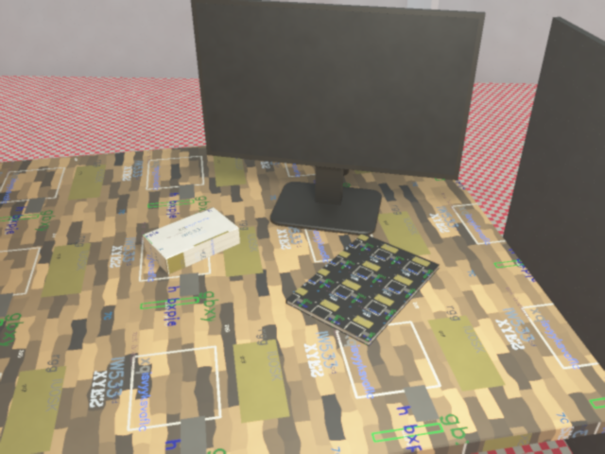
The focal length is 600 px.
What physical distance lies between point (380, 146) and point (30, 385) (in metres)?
0.734

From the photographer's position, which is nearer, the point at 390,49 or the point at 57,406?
the point at 57,406

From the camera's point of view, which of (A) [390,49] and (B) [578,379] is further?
(A) [390,49]

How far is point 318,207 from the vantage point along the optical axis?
4.182 ft

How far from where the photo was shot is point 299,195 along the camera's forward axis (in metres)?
1.315

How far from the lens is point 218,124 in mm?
1223

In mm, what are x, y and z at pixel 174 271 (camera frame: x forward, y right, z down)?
(1114, -236, 83)

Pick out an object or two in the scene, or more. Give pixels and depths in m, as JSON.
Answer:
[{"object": "box", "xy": [191, 239], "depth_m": 1.134}, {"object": "book", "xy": [363, 288], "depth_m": 1.062}, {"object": "monitor", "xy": [336, 96], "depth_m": 1.136}]

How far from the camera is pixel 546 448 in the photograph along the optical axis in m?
1.631

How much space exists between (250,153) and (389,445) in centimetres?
66.0

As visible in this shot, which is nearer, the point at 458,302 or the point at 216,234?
the point at 458,302

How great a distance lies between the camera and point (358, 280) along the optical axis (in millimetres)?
1079

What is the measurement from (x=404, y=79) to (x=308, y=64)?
0.580 feet

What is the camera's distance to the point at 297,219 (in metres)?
1.237

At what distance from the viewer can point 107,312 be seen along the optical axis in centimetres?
102.7

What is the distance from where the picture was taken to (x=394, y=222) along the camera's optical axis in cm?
124.5

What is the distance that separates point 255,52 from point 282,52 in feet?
0.166

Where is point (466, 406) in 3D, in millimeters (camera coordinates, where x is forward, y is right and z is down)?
(864, 235, 256)
